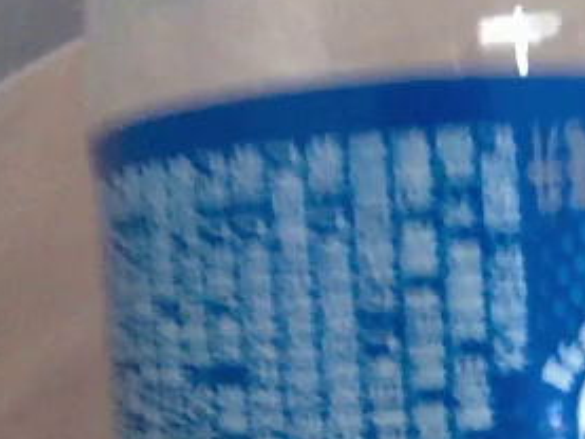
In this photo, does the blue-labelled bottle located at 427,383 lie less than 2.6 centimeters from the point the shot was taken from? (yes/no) No
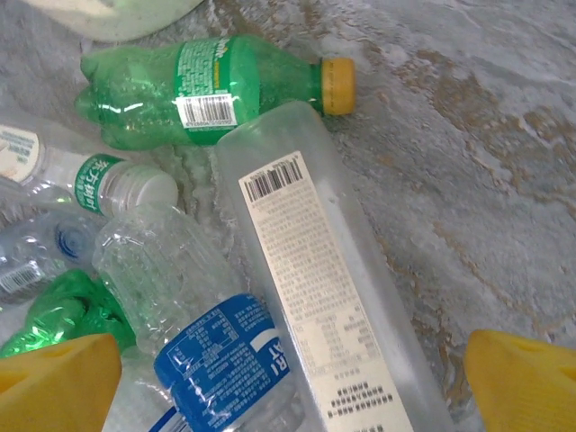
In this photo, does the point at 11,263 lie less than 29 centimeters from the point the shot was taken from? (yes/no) Yes
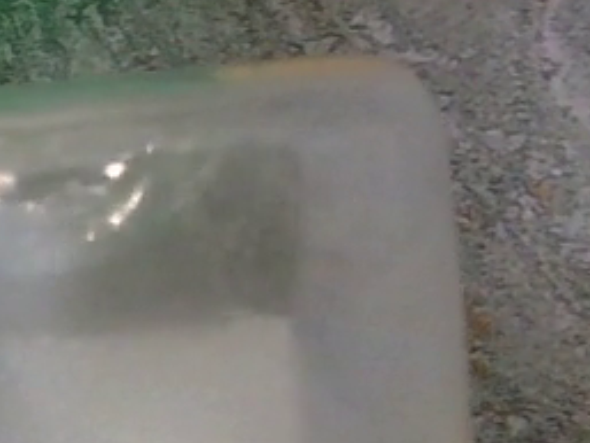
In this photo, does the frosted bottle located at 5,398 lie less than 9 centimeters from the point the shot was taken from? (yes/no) Yes
